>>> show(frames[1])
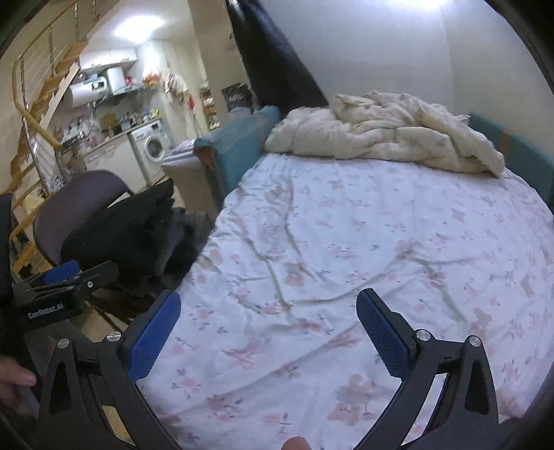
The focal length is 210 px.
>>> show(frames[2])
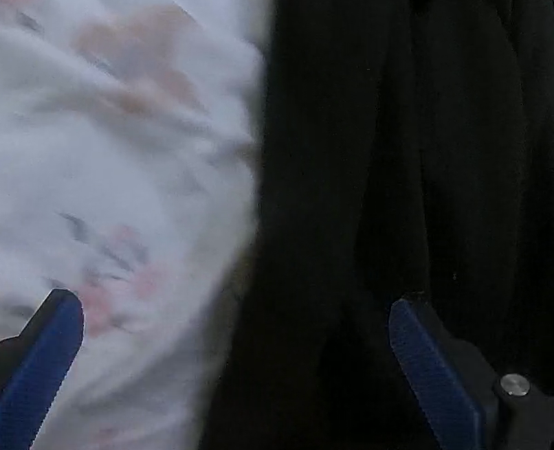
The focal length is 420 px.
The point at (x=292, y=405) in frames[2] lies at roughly 6.5 inches from the camera.
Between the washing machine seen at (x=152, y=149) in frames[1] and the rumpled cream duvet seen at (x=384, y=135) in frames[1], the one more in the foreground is the rumpled cream duvet.
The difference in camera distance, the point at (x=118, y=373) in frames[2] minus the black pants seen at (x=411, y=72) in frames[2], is -2.1 inches.
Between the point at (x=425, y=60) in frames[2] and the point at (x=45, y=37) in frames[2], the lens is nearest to the point at (x=45, y=37) in frames[2].
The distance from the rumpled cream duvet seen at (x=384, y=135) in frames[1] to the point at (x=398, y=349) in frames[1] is 37.6 inches.
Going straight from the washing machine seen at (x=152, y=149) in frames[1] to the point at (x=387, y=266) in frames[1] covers 115.4 inches.
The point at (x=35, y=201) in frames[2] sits 5.5 inches from the camera.
